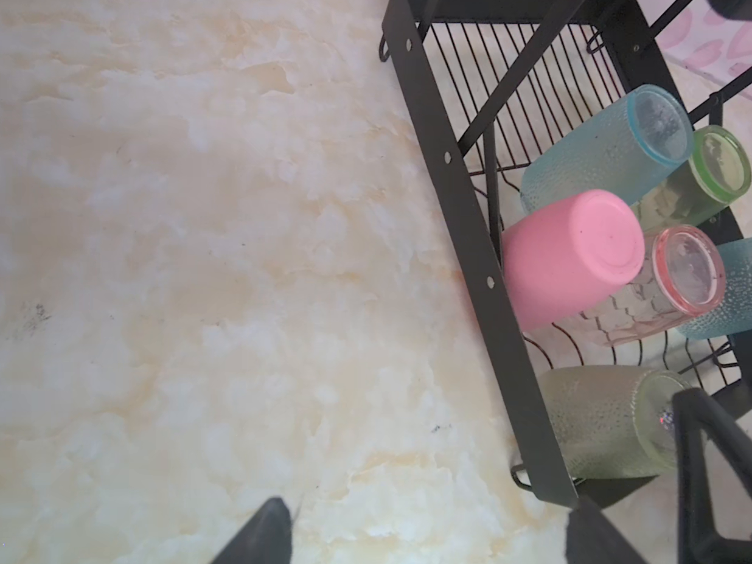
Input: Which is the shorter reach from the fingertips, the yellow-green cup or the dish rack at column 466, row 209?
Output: the yellow-green cup
